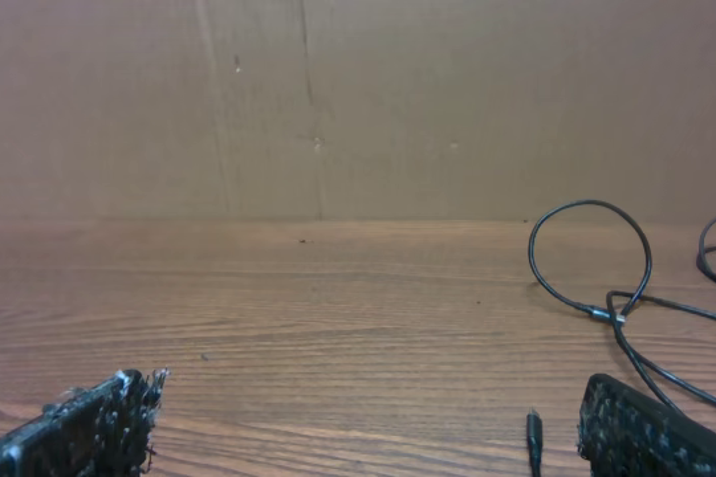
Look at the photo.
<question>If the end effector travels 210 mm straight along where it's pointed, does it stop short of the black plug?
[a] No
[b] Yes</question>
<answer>[a]</answer>
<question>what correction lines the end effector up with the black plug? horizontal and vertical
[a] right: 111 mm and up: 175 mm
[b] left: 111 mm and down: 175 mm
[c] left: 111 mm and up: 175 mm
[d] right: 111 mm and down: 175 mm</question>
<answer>[d]</answer>
